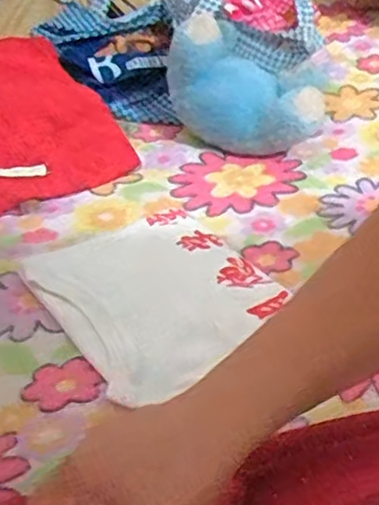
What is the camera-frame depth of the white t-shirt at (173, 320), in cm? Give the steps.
Edges: (108, 397), (273, 279)
Actual size across the line of sight ≈ 18.3 cm
Size in the image = sqrt((273 - 108)^2 + (397 - 279)^2) = 203 px
Focal length ≈ 690 px
Depth = focal length * actual size / size in the image = 690 * 18.3 / 203 = 62.2 cm
